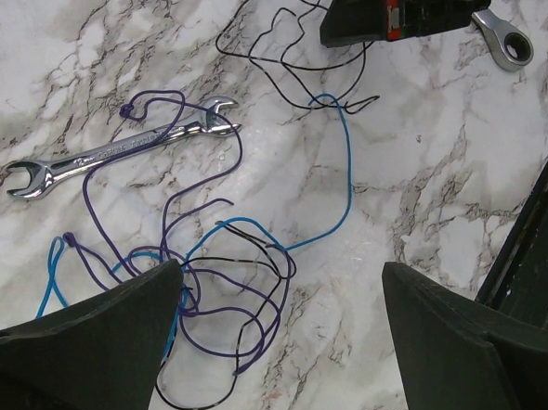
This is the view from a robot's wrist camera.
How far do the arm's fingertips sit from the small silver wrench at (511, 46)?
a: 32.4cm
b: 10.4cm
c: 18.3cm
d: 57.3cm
a
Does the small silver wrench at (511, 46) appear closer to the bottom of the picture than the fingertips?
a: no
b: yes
a
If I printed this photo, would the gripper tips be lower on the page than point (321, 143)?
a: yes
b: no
a
